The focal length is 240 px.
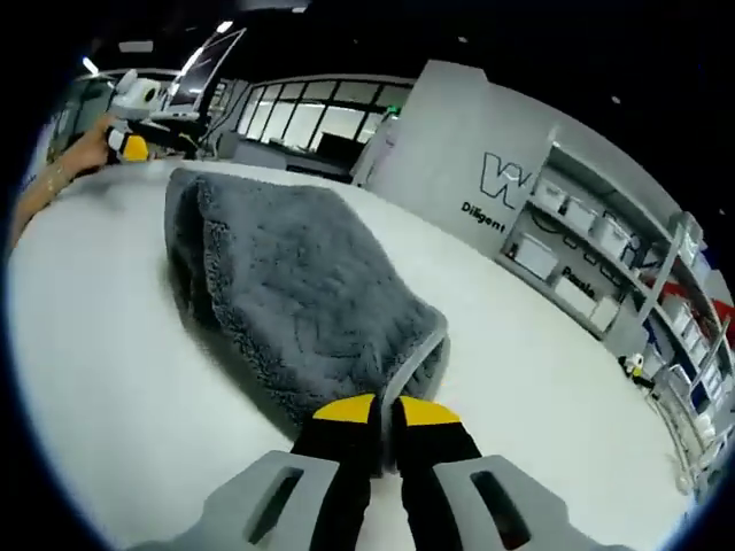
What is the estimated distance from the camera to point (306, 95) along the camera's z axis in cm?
374.9

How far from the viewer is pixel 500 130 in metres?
2.022

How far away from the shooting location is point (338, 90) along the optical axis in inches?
134.80

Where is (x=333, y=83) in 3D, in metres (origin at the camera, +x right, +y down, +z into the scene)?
(-0.934, -3.923, 3.420)

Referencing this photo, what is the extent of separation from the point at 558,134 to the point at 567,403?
288.1 cm

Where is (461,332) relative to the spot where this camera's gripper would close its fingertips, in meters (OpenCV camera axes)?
(0.074, -0.005, 0.123)

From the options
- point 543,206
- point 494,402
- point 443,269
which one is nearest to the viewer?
point 494,402

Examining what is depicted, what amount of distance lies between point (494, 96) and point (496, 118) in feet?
1.004

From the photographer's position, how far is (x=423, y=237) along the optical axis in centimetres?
63.4

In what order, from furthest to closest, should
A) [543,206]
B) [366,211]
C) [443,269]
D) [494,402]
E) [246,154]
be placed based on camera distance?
[246,154] → [543,206] → [366,211] → [443,269] → [494,402]

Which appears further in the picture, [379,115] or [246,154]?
[379,115]

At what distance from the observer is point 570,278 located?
198.5 cm

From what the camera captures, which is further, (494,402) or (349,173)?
(349,173)

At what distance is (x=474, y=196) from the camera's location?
7.756ft

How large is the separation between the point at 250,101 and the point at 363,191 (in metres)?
6.260

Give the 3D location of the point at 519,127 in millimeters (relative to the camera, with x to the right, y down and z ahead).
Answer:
(1497, -1718, 1916)

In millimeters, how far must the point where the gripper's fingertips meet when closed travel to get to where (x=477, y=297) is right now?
293

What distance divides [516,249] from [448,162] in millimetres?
1206

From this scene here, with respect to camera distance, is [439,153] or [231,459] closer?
[231,459]

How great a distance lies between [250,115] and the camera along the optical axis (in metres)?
4.445

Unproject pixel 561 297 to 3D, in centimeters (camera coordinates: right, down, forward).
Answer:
(154.7, 10.4, 169.0)

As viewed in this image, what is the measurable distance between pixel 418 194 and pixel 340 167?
944 millimetres

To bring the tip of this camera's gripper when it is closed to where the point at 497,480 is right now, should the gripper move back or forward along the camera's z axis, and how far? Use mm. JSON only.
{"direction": "back", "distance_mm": 78}

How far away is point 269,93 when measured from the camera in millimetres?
4139

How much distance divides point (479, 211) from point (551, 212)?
90.0 centimetres

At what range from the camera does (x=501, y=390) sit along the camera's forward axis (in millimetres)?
184

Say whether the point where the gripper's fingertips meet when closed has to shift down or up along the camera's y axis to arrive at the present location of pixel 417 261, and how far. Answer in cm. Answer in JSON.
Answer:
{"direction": "up", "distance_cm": 9.8}
